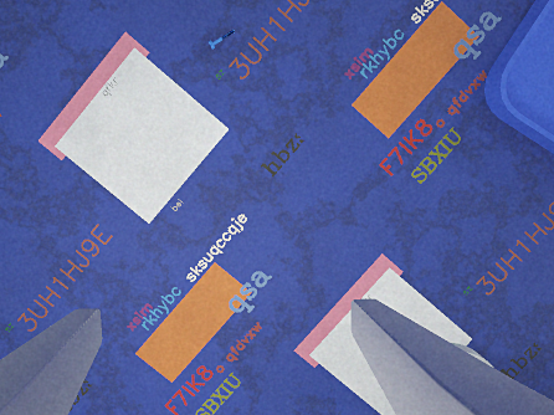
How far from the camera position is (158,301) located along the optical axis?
15.00 inches

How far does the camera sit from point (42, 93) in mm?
338

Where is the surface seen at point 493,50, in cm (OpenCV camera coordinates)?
(18.9, -13.9, 38.3)

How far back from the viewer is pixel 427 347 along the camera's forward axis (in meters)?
0.094

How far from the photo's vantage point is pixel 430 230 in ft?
1.321

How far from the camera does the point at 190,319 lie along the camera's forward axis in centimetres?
38.8

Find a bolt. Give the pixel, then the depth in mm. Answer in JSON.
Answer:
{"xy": [220, 39], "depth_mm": 346}

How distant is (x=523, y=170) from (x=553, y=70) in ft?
0.298

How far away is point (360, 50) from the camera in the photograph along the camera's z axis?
36.8cm

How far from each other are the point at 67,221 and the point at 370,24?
0.323 m

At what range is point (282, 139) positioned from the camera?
37.2 cm

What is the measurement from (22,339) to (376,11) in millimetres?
440

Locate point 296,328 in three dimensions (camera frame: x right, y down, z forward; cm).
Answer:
(1.7, 11.4, 40.2)

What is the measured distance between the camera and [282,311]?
39.8cm
